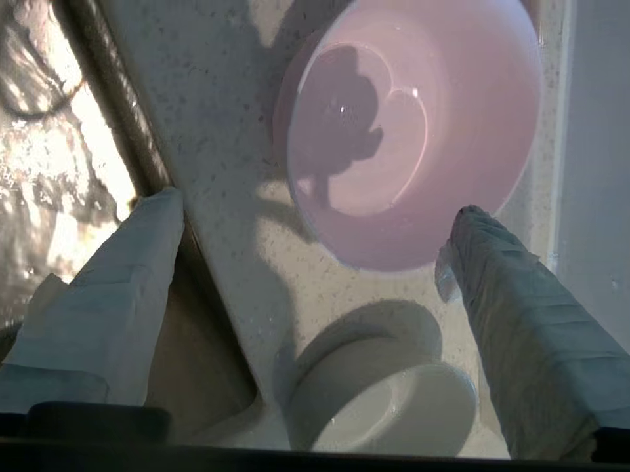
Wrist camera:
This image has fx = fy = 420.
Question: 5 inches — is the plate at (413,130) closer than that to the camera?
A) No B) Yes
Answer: A

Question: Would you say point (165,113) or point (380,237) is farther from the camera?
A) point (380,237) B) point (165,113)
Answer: A

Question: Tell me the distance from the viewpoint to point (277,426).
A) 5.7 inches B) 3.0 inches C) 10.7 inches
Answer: C

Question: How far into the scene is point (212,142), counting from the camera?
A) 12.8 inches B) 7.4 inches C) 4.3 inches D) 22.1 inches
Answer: B

